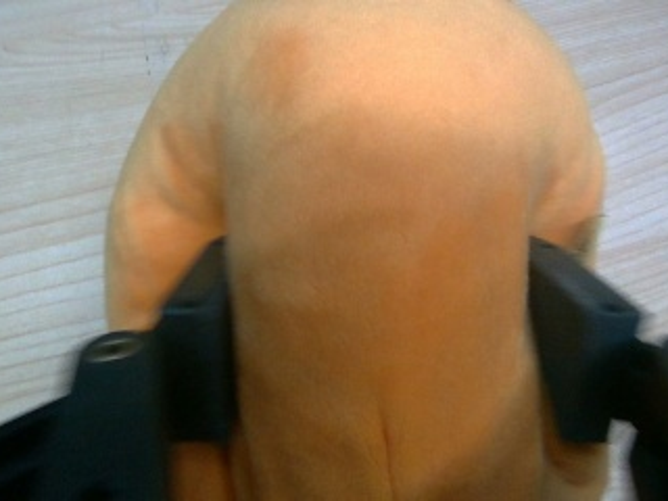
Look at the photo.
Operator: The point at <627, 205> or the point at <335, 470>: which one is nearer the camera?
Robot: The point at <335, 470>
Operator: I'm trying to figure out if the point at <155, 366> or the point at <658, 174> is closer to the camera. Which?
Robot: The point at <155, 366>
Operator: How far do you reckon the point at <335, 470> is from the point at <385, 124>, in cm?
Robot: 5.9 centimetres
